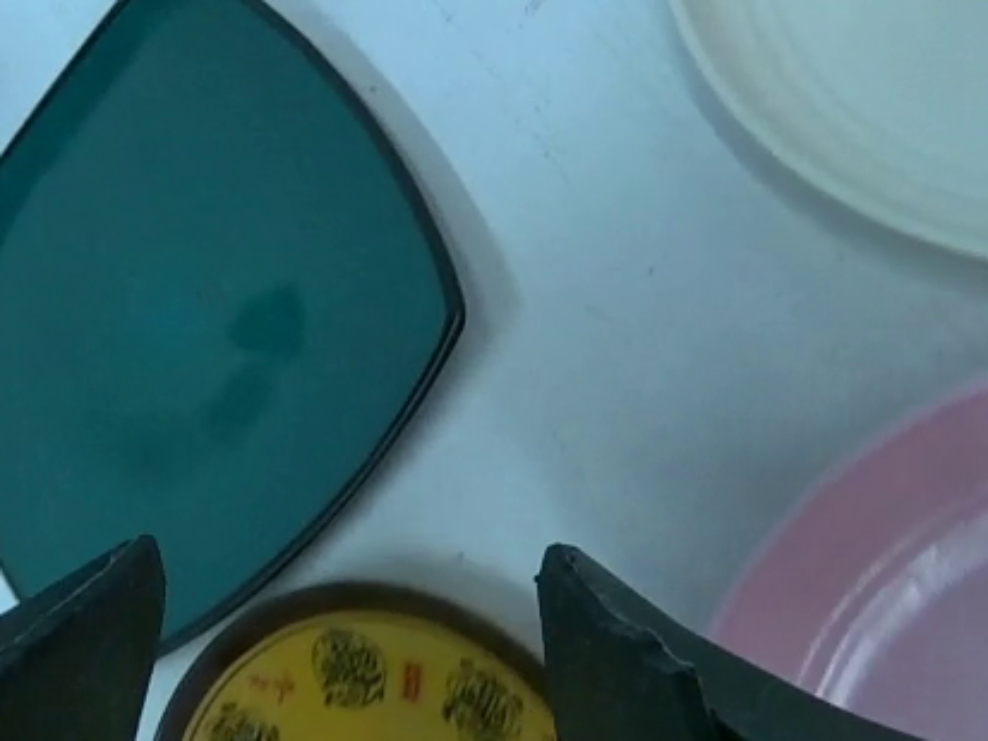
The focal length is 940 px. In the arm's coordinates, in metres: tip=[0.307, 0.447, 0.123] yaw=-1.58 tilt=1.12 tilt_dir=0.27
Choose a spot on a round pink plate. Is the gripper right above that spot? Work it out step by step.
Round pink plate: pixel (955, 588)
Where the gripper would land: (555, 579)
Error right in the image ≈ 0.085 m
Error up in the image ≈ -0.003 m
Image right, in the arm's axes = (cos(yaw), sin(yaw)) = (cos(-1.58), sin(-1.58)) = (-0.009, -1.000)
Image up, in the arm's axes = (-sin(yaw), cos(yaw)) = (1.000, -0.009)
Move = error right · image right + error up · image up = 0.085 · (-0.009, -1.000) + (-0.003) · (1.000, -0.009) = (-0.004, -0.085) m
New position = tip + move = (0.307, 0.447) + (-0.004, -0.085) = (0.303, 0.362) m
Distance to move = √((-0.004)² + (-0.085)²) = 0.085 m
Lined up (within 0.02 m)? 0.085 ≥ 0.02, so no
